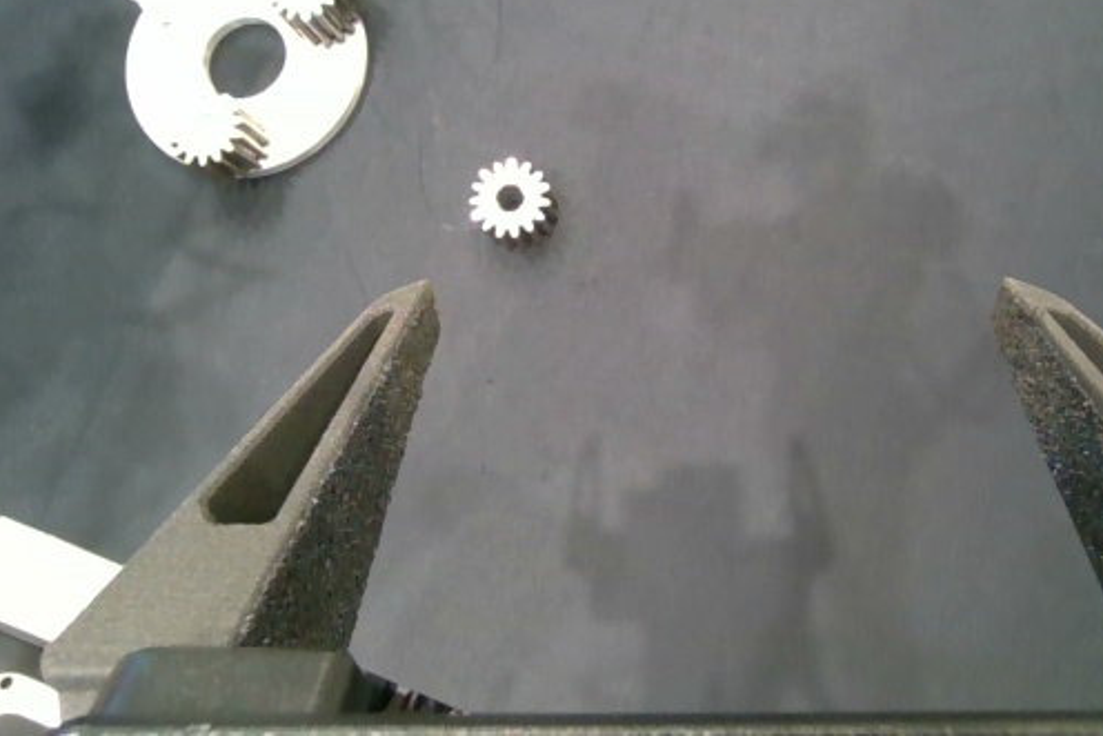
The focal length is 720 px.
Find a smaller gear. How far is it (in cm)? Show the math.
Position in the image: (221, 143)
Edge pixels: (181, 122), (264, 146)
Span in the image = sqrt((264 - 181)^2 + (146 - 122)^2) = 86 px
True span ≈ 4.9 cm
Depth = focal length * true span / span in the image = 720 * 4.9 / 86 = 41.0 cm
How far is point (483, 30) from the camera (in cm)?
41.4
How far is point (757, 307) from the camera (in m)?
0.384
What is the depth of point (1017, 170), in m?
0.387
